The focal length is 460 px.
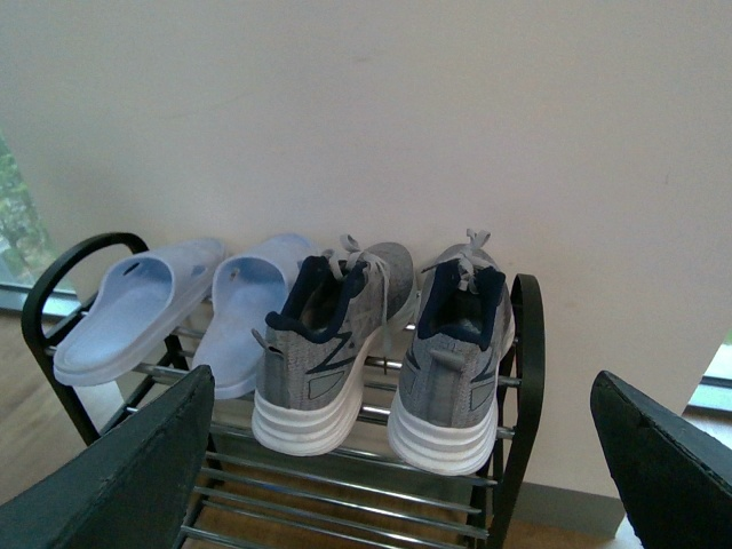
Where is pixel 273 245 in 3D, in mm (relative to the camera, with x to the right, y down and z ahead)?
(-107, -40, 526)

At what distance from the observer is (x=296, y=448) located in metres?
0.36

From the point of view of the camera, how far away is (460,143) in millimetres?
495

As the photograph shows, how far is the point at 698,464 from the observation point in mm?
70

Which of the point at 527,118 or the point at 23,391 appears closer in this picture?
the point at 527,118

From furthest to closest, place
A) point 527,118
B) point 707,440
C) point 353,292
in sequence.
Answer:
point 527,118, point 353,292, point 707,440

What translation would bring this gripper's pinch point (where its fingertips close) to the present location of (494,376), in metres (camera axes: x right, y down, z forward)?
(0.089, 0.050, 0.242)

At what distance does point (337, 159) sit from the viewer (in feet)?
1.75

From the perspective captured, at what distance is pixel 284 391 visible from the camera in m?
0.35

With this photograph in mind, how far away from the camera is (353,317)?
1.206 ft

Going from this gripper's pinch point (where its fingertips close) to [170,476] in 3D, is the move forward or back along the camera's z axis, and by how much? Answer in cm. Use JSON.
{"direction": "back", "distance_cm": 2.0}

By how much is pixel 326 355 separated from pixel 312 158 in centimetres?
27.8

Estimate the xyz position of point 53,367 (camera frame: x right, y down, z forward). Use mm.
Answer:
(-308, 86, 444)

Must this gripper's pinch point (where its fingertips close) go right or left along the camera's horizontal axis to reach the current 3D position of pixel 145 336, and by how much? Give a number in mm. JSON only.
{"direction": "left", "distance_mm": 224}

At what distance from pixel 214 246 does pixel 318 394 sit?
299 mm

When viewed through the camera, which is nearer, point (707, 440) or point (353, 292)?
point (707, 440)

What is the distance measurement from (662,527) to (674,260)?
523mm

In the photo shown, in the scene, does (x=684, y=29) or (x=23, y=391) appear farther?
(x=23, y=391)

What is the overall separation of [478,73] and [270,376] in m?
0.35

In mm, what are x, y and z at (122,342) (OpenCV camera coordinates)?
(-231, 59, 429)

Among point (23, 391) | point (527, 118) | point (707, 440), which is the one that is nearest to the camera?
point (707, 440)

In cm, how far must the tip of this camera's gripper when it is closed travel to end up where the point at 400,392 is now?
26.5

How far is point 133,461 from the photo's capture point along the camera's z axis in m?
0.07

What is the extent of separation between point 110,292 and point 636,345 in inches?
24.37

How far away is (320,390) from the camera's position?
357 mm

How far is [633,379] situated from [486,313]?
371mm

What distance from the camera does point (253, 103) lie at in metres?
0.52
